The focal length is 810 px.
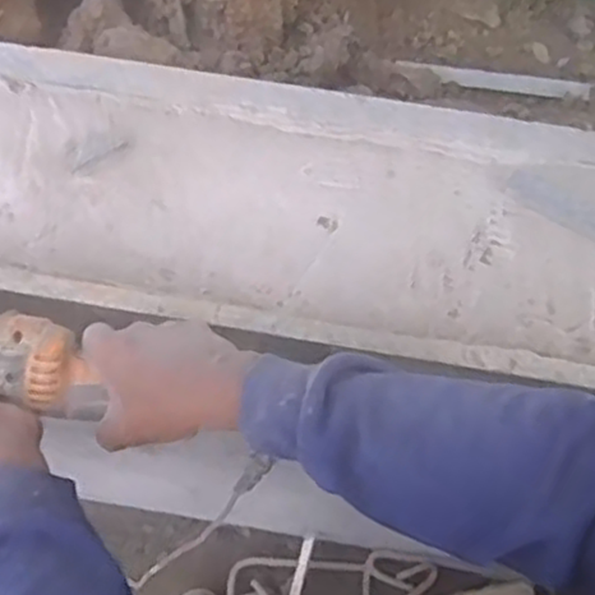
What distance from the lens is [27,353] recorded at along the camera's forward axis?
564 mm

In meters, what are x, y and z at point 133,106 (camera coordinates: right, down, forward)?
(-0.143, -0.168, 0.702)

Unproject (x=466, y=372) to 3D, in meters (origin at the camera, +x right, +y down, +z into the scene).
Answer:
(0.121, 0.051, 0.585)

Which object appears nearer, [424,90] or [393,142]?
[393,142]

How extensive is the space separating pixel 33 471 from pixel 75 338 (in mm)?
100

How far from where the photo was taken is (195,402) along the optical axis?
51.4 centimetres

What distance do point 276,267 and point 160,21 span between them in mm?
302

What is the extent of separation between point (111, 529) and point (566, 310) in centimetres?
107.2

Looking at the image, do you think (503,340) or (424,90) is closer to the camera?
(503,340)

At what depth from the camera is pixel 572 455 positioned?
0.415 meters

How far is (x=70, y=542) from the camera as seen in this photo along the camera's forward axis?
48.6 cm

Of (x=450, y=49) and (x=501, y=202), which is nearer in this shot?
(x=501, y=202)

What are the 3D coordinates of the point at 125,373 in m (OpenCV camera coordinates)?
(-0.111, 0.047, 0.538)

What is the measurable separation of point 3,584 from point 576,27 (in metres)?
0.775

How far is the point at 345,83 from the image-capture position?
808 mm

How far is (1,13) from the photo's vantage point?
71.4cm

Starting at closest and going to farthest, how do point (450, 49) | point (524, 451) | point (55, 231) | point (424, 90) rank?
point (524, 451), point (55, 231), point (424, 90), point (450, 49)

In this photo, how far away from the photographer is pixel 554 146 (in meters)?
0.674

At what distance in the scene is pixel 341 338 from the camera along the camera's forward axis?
1.959 ft

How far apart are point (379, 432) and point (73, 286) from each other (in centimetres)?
27.1

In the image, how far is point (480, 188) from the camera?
0.677 m

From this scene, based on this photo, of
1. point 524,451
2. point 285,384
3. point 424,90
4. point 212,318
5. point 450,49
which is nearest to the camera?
point 524,451

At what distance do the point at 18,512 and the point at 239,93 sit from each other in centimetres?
37.6
